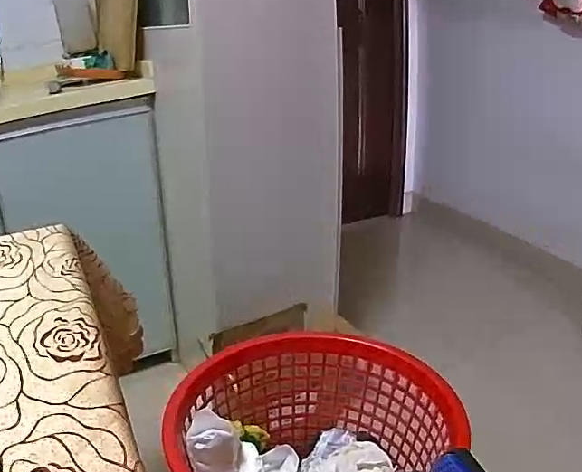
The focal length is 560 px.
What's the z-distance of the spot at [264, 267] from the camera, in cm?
~121.5 cm.
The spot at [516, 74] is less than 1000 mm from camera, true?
Nope.
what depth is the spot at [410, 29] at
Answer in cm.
~232.0 cm.
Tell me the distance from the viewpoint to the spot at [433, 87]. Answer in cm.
~235.8 cm.
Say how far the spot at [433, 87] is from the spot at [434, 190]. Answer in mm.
~473 mm.
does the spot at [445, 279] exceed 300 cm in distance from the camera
Nope.
